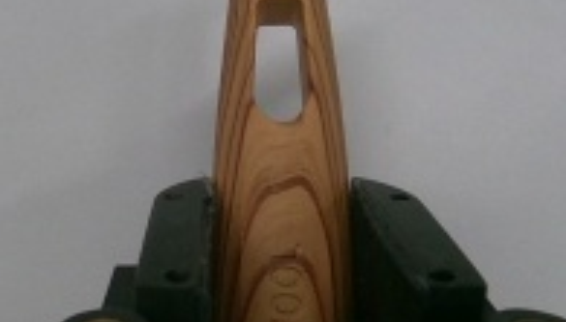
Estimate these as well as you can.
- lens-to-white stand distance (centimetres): white stand not visible
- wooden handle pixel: column 283, row 271
